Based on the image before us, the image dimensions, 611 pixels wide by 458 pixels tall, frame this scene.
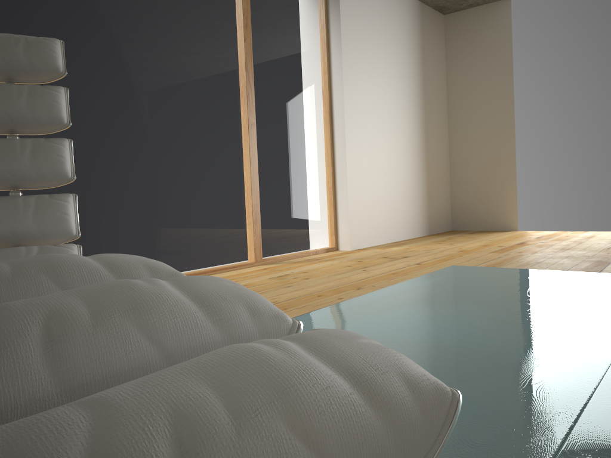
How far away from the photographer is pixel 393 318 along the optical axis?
6.61 ft

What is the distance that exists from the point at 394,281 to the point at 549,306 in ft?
2.89

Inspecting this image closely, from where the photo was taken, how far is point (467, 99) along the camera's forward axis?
5880 millimetres

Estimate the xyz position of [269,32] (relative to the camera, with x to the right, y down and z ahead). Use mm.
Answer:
(-262, -1335, 3907)

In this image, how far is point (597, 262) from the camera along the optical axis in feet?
10.4

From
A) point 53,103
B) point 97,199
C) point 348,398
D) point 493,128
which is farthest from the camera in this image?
point 493,128

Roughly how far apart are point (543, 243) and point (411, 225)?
1.31 m

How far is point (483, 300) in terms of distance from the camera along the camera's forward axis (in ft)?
7.41

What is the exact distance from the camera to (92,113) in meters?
2.80

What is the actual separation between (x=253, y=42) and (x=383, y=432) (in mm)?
3735

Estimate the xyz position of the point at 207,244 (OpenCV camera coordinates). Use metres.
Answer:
(-0.63, 0.20, 3.41)

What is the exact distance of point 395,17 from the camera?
16.8ft

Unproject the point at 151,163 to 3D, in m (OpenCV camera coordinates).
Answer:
(-0.90, -0.29, 3.08)

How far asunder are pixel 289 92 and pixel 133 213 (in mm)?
1671

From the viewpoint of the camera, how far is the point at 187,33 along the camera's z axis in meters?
3.30

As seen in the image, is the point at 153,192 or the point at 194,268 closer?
the point at 153,192

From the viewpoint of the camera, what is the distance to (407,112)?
5.26m

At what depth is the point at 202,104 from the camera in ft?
11.1

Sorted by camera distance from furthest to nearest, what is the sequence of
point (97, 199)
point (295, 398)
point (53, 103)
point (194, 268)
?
1. point (194, 268)
2. point (97, 199)
3. point (53, 103)
4. point (295, 398)

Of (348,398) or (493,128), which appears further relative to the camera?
(493,128)

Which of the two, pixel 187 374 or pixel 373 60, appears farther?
pixel 373 60

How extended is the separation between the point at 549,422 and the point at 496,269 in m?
2.09

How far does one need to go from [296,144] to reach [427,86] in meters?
2.19
